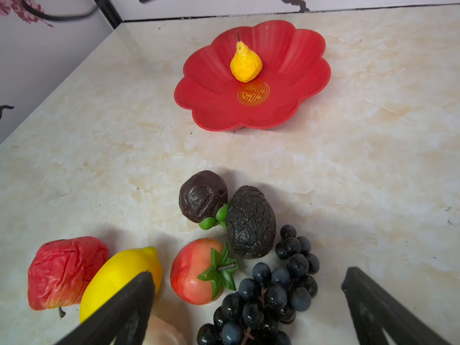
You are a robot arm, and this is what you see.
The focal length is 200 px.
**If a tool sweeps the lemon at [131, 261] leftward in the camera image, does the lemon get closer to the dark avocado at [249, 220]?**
no

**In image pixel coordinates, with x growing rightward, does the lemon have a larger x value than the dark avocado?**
no

